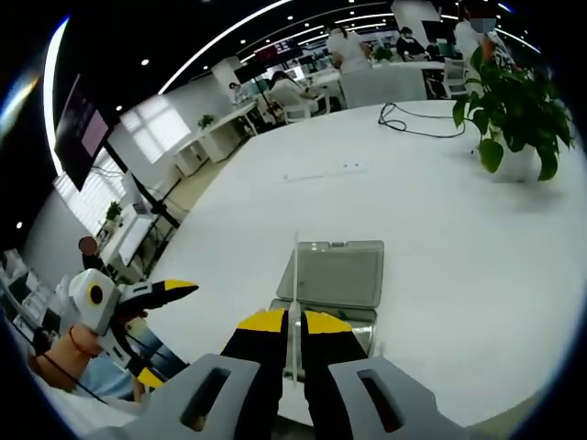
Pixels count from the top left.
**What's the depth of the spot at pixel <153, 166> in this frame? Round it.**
3.81 m

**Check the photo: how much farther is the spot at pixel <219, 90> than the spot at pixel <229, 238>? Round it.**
4.55 m

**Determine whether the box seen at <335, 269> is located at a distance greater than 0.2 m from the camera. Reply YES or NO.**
YES

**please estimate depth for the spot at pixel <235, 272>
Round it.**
0.43 m

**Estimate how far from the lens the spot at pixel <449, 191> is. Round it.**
0.32 m

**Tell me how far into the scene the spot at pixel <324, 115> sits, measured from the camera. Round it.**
0.94 m

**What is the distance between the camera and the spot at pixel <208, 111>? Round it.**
4.91 m

